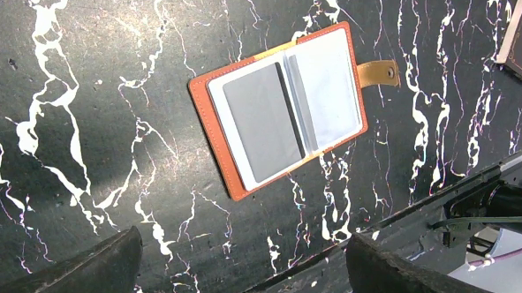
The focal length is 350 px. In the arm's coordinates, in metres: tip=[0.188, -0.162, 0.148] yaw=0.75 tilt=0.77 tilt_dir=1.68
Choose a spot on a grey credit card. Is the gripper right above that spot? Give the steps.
Grey credit card: at (257, 96)
Where the gripper would land: (157, 174)
Gap right in the picture: about 0.081 m
Gap up in the picture: about 0.056 m
Picture right, in the arm's axes = (cos(yaw), sin(yaw)) = (cos(0.75), sin(0.75)) = (0.732, 0.682)
Picture up, in the arm's axes = (-sin(yaw), cos(yaw)) = (-0.682, 0.732)
Move = gap right * picture right + gap up * picture up = 0.081 * (0.732, 0.682) + 0.056 * (-0.682, 0.732) = (0.021, 0.096) m
Goal = tip + move = (0.188, -0.162) + (0.021, 0.096) = (0.209, -0.066) m
Length of the move = sqrt(0.021^2 + 0.096^2) = 0.098 m
Lined up (within 0.02 m)? 0.098 >= 0.02, so no
